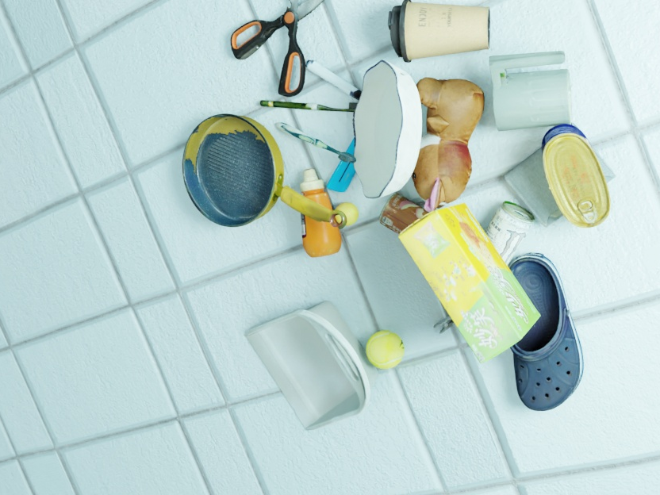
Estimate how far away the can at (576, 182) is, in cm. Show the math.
Opposite edges: (555, 126), (595, 226)
Real span: about 15.3 cm
Span in pixels = sqrt((595 - 555)^2 + (226 - 126)^2) = 108 px
Focal length: about 730 px
Depth = focal length * real span / span in pixels = 730 * 15.3 / 108 = 103.4 cm
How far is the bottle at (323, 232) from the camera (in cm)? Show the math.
Opposite edges: (313, 168), (320, 257)
Real span: about 15.1 cm
Span in pixels = sqrt((320 - 313)^2 + (257 - 168)^2) = 89 px
Depth = focal length * real span / span in pixels = 730 * 15.1 / 89 = 123.9 cm
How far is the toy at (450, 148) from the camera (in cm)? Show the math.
Opposite edges: (439, 79), (432, 210)
Real span: about 19.6 cm
Span in pixels = sqrt((439 - 432)^2 + (210 - 79)^2) = 131 px
Depth = focal length * real span / span in pixels = 730 * 19.6 / 131 = 109.2 cm
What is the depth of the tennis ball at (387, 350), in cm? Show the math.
Opposite edges: (364, 349), (404, 349)
Real span: about 6.8 cm
Span in pixels = 404 - 364 = 40 px
Depth = focal length * real span / span in pixels = 730 * 6.8 / 40 = 124.1 cm
